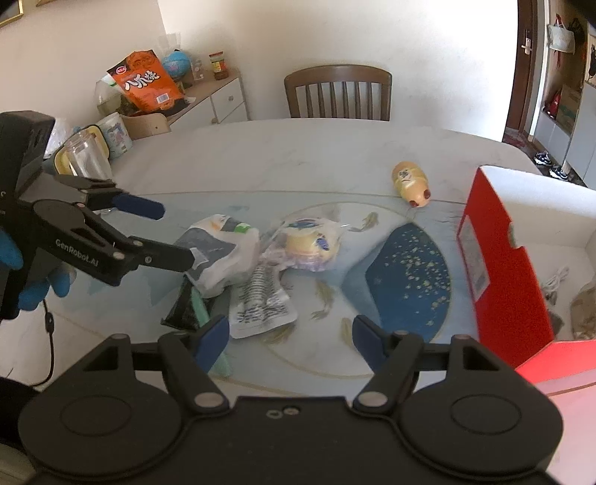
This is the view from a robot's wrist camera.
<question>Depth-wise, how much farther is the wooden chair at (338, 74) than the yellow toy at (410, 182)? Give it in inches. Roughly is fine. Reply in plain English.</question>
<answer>About 24 in.</answer>
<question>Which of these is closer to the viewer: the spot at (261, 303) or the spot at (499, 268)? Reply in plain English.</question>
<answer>That's the spot at (499, 268).</answer>
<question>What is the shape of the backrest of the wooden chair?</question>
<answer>The backrest is broad, with a gently curved top rail and vertical slats beneath it.</answer>
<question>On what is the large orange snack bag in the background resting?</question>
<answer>The orange snack bag is resting on top of the low cabinet against the wall.</answer>
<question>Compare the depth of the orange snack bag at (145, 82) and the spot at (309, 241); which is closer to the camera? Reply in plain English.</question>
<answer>The spot at (309, 241) sits closer.</answer>
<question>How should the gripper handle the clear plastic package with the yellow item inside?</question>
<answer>It should grasp the package gently so that the contents are not crushed and the plastic is not torn.</answer>
